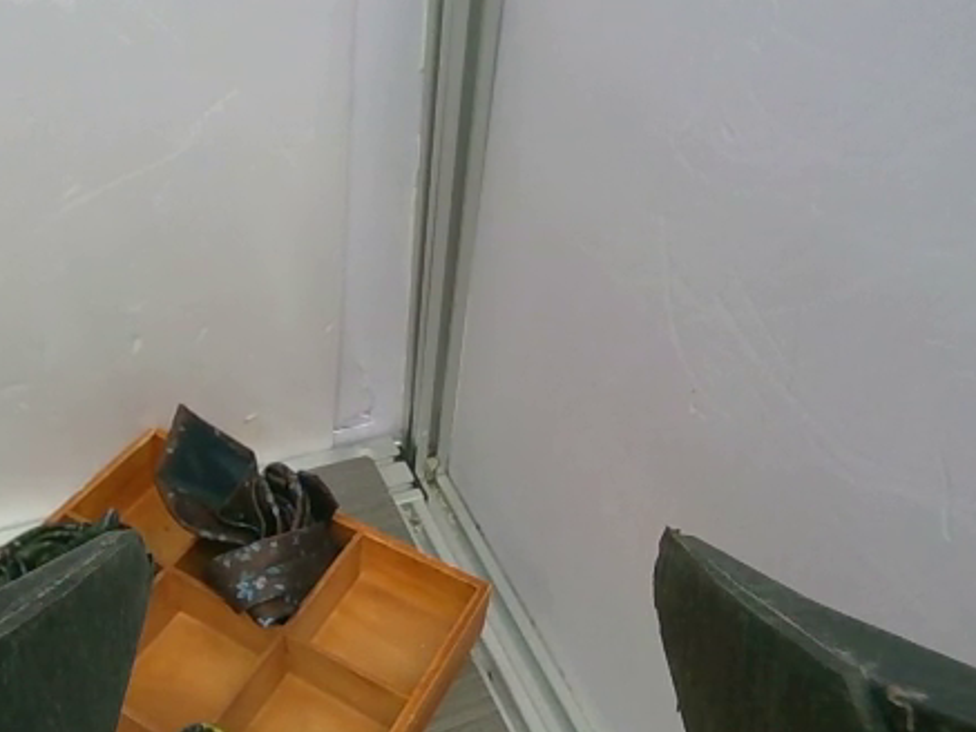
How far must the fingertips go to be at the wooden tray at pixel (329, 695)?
38.5 cm, roughly.

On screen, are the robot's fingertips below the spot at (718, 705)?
No.

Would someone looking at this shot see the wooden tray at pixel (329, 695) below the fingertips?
Yes.

